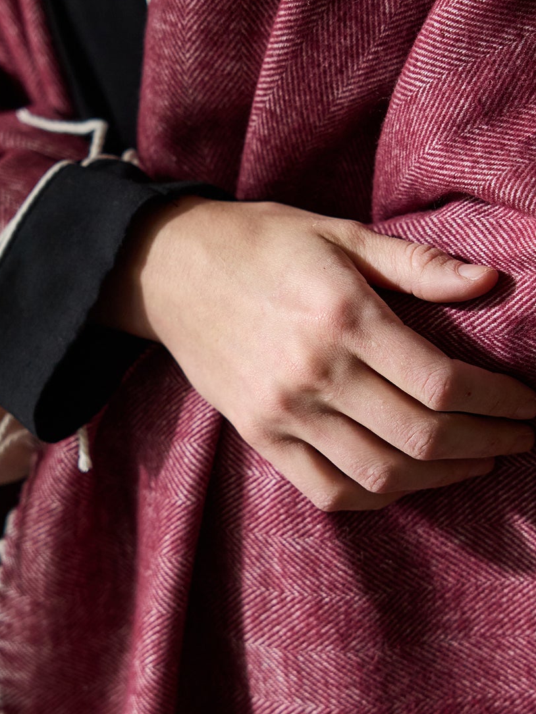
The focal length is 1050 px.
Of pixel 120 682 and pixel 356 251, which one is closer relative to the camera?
pixel 356 251

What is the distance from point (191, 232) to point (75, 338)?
83 mm

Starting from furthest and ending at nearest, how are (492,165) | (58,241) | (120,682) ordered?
(120,682)
(58,241)
(492,165)

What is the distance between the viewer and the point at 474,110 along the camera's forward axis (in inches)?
18.7

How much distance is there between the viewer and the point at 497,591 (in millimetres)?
545

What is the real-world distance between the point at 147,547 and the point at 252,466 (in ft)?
0.29

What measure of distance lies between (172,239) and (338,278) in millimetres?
101

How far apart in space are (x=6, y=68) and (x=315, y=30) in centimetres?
29

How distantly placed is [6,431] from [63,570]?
9cm

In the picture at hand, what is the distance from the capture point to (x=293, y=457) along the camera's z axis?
522 mm

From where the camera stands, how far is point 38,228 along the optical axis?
0.58m

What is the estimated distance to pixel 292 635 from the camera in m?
0.56

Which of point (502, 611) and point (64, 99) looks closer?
point (502, 611)

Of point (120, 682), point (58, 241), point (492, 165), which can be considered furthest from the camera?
point (120, 682)

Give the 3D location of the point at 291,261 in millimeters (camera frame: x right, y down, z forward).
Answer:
(11, -45, 497)

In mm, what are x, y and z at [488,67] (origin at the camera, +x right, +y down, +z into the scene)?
(98, -129, 470)

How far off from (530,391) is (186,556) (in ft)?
0.66

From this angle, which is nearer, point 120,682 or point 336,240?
point 336,240

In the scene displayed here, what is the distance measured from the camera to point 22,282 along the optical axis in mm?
579

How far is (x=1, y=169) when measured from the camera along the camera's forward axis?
0.64 meters

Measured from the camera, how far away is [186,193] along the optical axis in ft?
1.83

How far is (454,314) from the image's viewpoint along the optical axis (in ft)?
1.62

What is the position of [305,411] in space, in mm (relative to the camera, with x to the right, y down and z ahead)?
(18, 26, 504)
